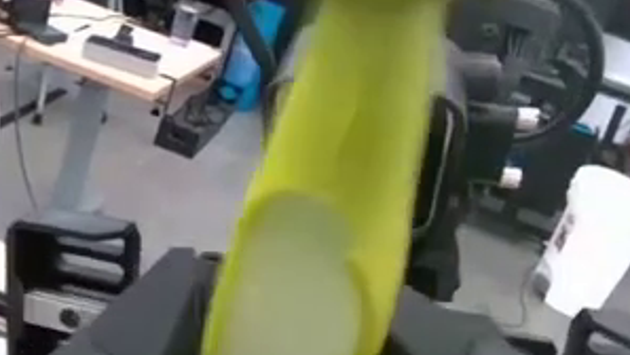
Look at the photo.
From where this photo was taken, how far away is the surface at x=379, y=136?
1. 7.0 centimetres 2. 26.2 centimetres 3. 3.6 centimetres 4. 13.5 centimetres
1. 7.0 centimetres
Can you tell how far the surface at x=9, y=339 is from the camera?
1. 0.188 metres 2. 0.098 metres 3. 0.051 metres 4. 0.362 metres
1. 0.188 metres
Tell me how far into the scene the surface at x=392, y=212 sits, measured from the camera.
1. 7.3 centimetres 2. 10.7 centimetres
1. 7.3 centimetres
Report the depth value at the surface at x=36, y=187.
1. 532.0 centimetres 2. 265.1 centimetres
2. 265.1 centimetres
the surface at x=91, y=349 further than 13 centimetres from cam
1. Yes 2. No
2. No
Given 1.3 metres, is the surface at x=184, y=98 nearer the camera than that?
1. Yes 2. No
2. No
